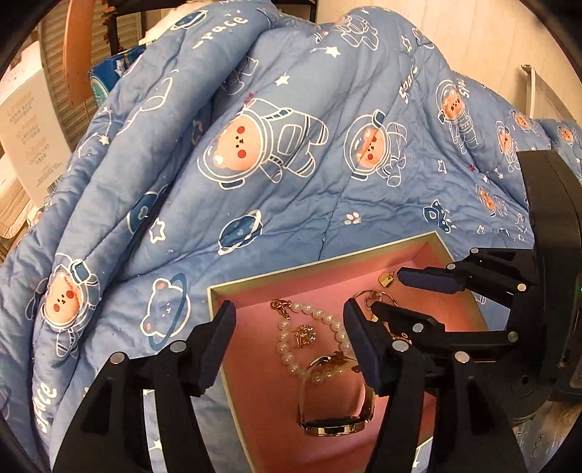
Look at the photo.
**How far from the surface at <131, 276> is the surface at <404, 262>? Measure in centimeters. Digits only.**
27.4

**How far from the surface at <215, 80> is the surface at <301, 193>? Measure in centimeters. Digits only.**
14.3

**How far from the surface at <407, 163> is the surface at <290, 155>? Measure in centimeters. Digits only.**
17.3

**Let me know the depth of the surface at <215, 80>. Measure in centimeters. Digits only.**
15.7

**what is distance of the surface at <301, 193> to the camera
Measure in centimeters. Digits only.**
21.9

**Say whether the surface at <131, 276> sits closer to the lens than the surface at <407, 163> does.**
yep

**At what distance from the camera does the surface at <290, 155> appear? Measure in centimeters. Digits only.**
18.4

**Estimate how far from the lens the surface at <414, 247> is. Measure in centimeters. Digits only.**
18.7

